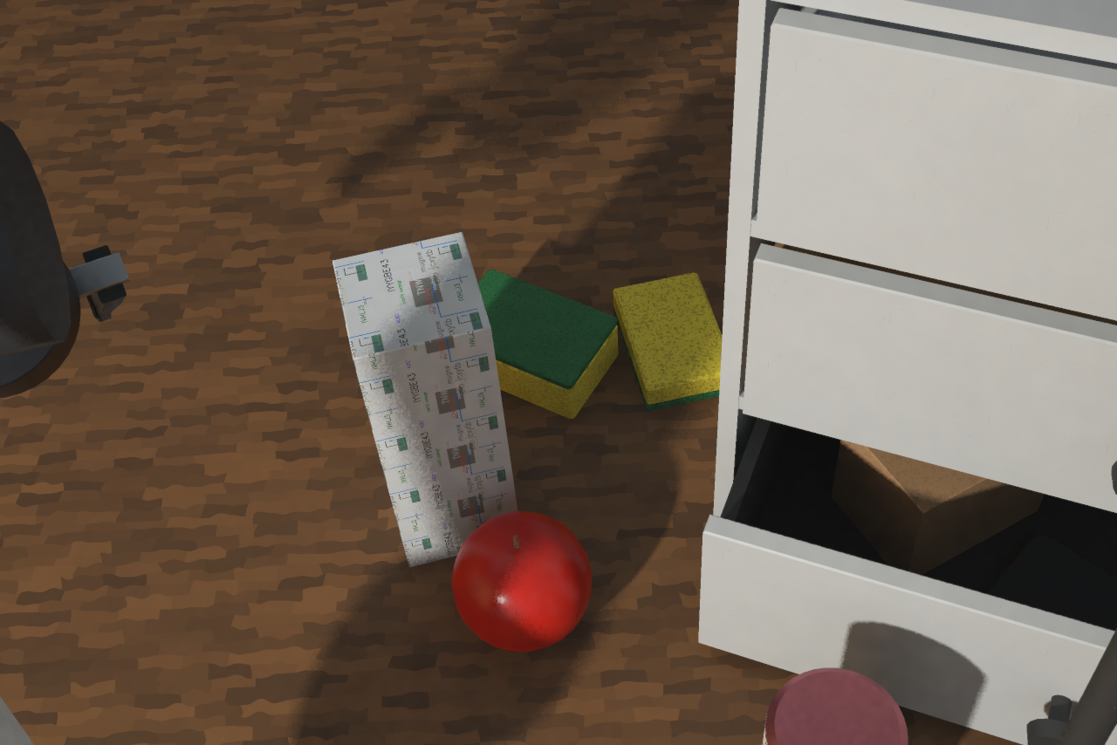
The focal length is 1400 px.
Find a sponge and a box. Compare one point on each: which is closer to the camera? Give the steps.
Sponge: at (547, 343), depth ≈ 92.1 cm
Box: at (429, 390), depth ≈ 74.0 cm
Comparison: 74.0 < 92.1
Closer: box
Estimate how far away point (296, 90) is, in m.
1.16
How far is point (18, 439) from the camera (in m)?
0.95
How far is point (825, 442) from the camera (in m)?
0.89
